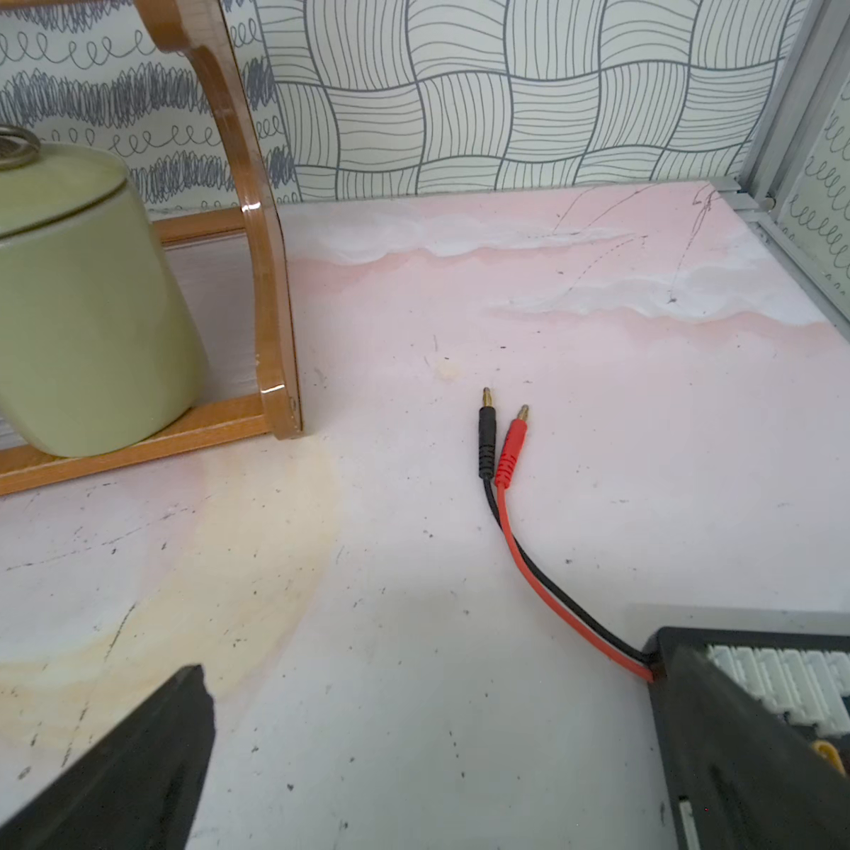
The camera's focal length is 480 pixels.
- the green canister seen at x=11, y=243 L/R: Left.
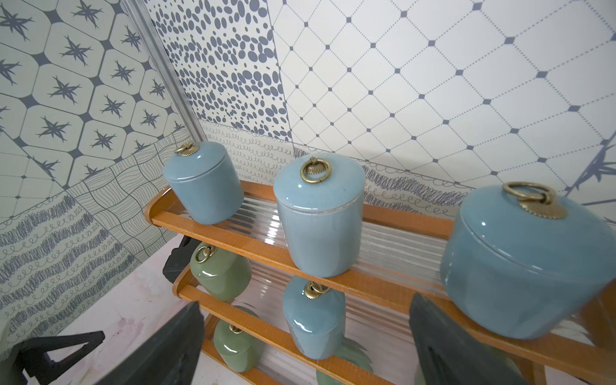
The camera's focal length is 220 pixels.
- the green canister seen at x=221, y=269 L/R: Left.
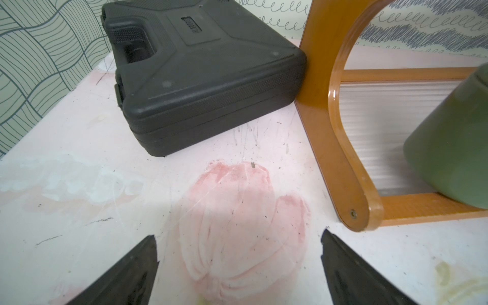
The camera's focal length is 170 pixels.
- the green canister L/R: Right.
